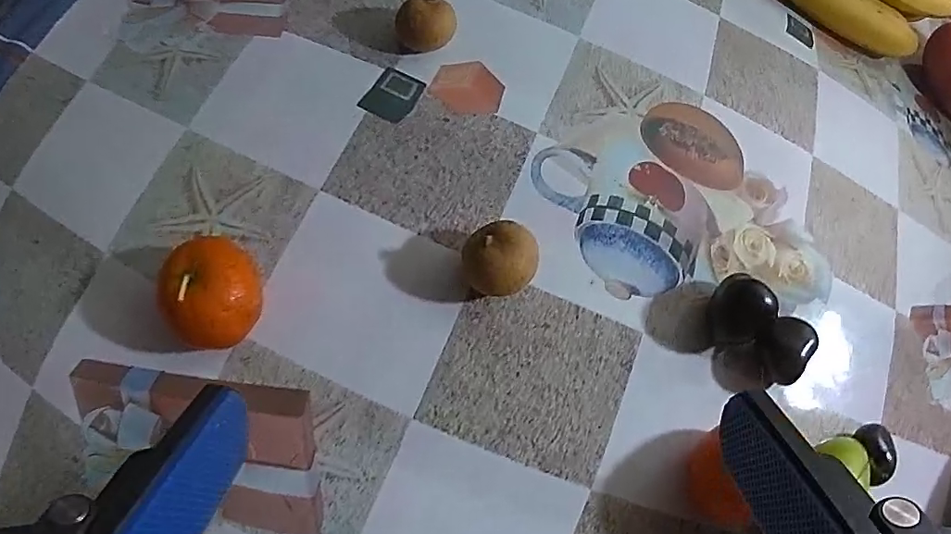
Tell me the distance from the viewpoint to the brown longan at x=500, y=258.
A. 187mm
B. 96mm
A
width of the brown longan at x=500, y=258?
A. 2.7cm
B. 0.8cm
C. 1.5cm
A
